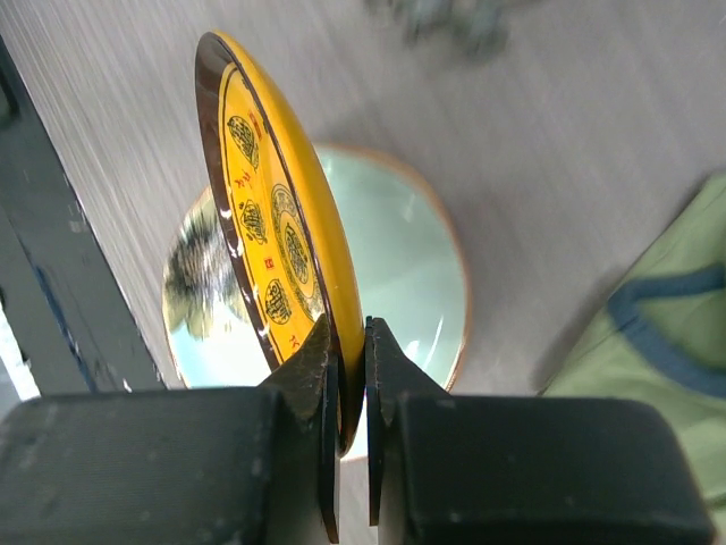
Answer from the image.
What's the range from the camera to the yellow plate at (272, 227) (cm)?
19.6 cm
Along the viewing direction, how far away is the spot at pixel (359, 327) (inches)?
4.1 in
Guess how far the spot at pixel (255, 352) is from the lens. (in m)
0.297 m
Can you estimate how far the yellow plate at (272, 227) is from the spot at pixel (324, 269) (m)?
0.102 m
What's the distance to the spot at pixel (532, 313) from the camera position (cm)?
28.4 cm
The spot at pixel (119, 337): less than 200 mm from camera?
nope
